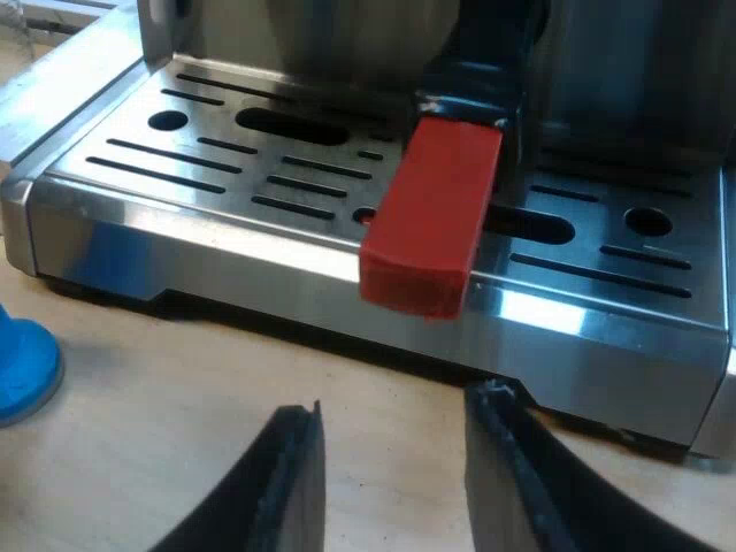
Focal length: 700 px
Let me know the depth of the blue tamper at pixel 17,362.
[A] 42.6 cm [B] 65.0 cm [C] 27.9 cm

C

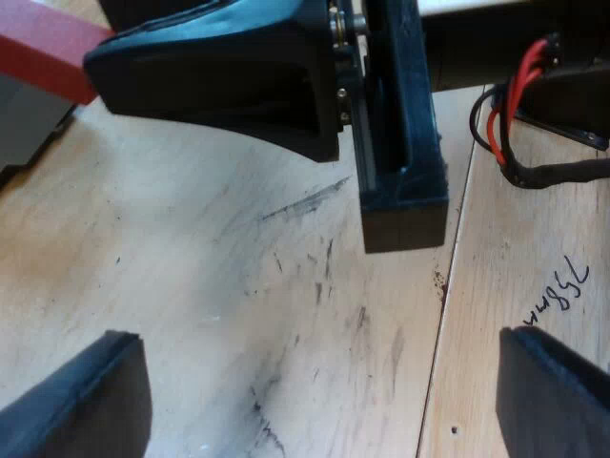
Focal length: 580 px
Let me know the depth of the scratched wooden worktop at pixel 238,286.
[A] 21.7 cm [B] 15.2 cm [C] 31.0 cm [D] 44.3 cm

C

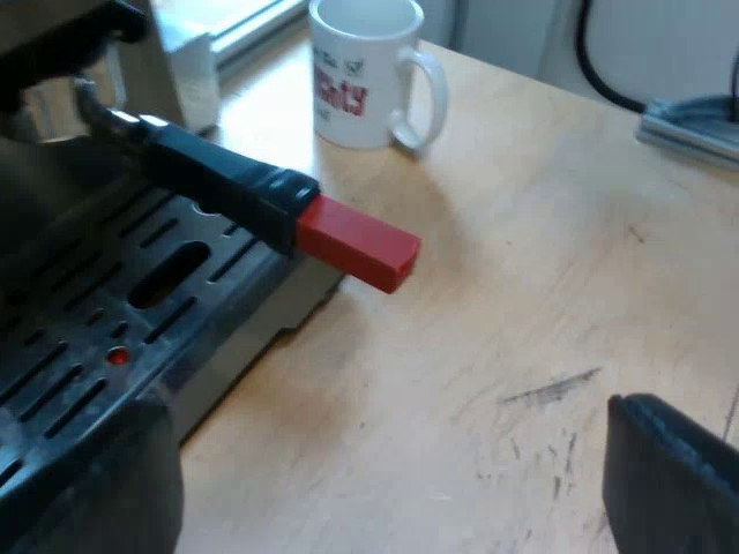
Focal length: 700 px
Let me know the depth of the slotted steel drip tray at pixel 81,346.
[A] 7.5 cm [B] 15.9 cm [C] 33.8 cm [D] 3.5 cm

C

